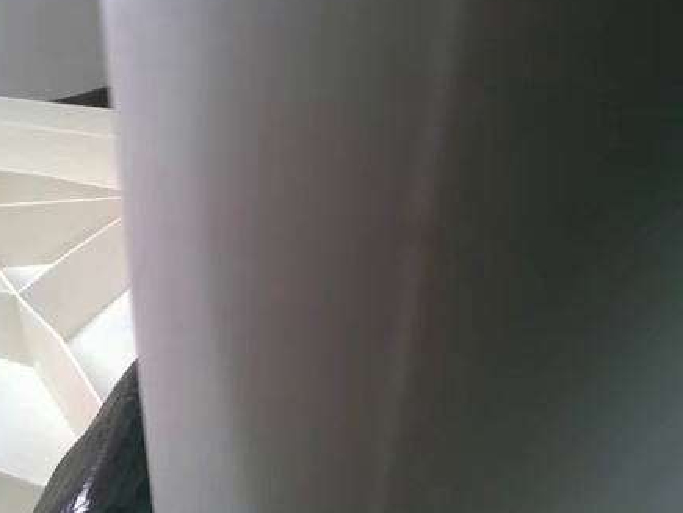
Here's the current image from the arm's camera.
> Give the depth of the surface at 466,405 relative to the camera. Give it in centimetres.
5.3 cm, roughly.
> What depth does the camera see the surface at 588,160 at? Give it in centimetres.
Somewhere near 4.7 cm.
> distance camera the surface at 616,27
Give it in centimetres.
About 4.5 cm from the camera.
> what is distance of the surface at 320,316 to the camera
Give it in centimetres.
5.2 cm, roughly.
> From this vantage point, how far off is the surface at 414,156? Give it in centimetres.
Around 4.7 cm.
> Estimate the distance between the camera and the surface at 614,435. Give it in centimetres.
Close to 5.8 cm.
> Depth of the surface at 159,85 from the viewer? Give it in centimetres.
It's 5.3 cm away.
